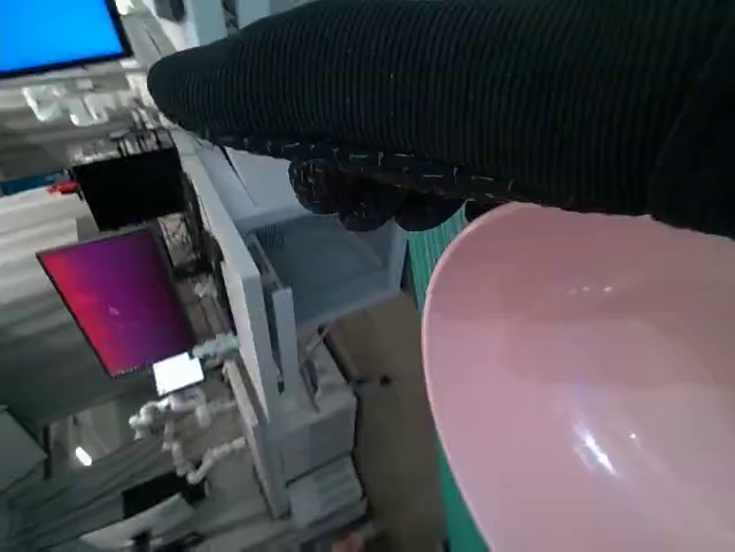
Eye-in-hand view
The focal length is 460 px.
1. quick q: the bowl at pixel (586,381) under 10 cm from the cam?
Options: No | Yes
No
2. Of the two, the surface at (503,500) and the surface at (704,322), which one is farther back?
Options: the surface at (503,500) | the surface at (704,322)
the surface at (503,500)
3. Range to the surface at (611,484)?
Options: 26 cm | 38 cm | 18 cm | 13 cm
18 cm
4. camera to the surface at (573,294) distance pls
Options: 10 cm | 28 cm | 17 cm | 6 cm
17 cm
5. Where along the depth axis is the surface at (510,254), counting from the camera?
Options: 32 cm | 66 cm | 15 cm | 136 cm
15 cm
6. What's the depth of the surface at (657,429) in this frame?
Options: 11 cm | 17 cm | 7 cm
17 cm
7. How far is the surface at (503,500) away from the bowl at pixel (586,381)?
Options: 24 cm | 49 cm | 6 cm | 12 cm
6 cm
